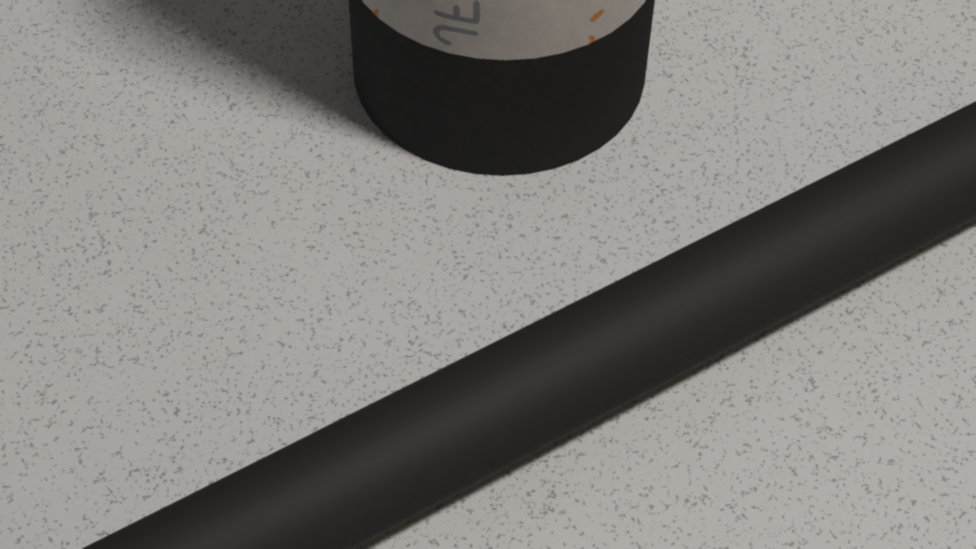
distance from camera to the spot at <165, 524>: 0.332 metres
the spot at <764, 259> observed depth: 0.376 metres
3D distance between the spot at <764, 259> and the spot at <587, 22>: 0.067 metres
